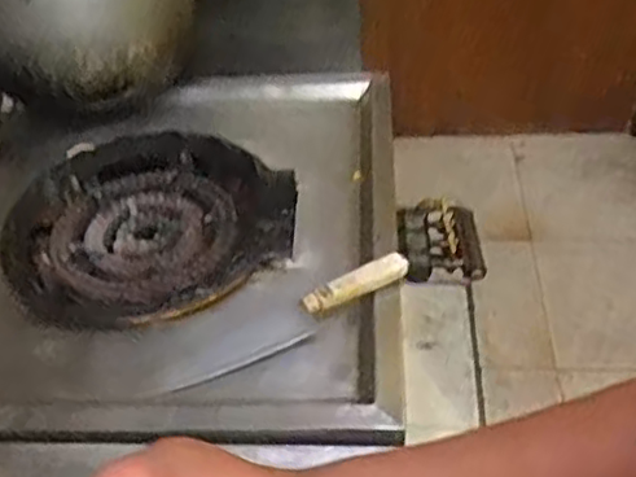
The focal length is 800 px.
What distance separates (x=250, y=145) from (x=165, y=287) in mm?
358

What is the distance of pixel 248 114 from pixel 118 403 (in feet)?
1.83

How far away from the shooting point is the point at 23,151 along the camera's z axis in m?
1.13

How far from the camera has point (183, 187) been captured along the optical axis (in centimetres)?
105.7

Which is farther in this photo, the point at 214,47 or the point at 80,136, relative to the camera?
the point at 214,47

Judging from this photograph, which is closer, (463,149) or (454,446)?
(454,446)

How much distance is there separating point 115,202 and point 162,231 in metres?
0.08

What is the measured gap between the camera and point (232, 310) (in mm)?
897

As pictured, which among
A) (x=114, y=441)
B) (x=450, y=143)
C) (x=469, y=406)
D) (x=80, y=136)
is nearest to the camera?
(x=114, y=441)

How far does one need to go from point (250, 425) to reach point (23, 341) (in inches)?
11.53

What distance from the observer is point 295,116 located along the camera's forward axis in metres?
1.21

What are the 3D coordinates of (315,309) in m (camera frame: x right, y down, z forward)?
(-0.003, 0.074, 0.840)

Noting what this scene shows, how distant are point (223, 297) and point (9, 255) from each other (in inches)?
10.60

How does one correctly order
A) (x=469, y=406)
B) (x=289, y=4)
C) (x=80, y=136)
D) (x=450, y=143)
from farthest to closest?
(x=450, y=143) → (x=469, y=406) → (x=289, y=4) → (x=80, y=136)

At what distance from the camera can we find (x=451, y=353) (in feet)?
5.96

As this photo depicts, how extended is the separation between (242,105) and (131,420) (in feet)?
1.91

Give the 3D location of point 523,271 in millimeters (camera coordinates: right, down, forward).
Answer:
(477, 76, 1869)

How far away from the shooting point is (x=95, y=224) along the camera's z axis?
100.6cm

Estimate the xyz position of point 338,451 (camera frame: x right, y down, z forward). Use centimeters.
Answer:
(1.8, 19.0, 71.5)

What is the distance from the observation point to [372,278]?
850mm

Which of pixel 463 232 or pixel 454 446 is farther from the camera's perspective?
pixel 463 232

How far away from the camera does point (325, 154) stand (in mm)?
1228

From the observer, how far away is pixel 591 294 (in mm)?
1843
